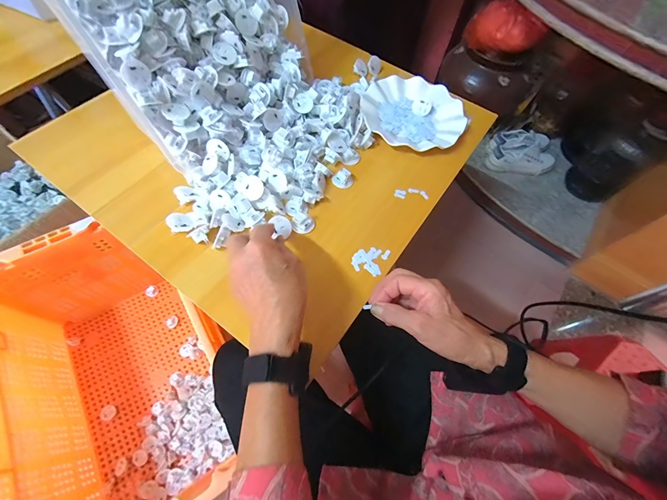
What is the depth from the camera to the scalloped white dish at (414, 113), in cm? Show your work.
Edges: (360, 101), (468, 125)
Actual span across the view ≈ 20.0 cm
Apparent span = √((468 − 360)² + (125 − 101)²) = 111 px
Focal length ≈ 300 px
Depth = focal length × actual span ÷ apparent span = 300 × 20.0 ÷ 111 = 54.1 cm
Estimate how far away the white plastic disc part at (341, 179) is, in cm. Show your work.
Edges: (335, 186), (351, 172)
Actual span across the view ≈ 3.3 cm
Apparent span = √((351 − 335)² + (186 − 172)²) = 21 px
Depth = focal length × actual span ÷ apparent span = 300 × 3.3 ÷ 21 = 47.1 cm
